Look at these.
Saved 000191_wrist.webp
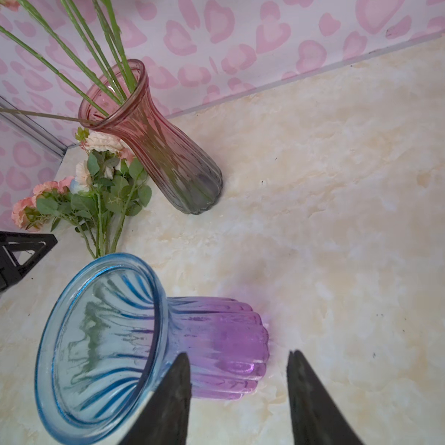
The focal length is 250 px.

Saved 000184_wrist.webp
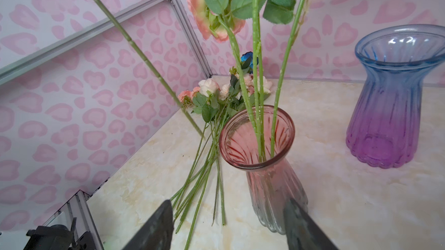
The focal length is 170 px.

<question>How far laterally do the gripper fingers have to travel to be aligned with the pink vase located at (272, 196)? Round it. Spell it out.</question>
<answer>right seven centimetres</answer>
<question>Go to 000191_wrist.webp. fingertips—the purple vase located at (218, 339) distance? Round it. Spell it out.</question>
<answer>fourteen centimetres</answer>
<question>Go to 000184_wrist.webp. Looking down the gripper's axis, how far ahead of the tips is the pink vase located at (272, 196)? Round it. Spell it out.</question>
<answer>eleven centimetres</answer>
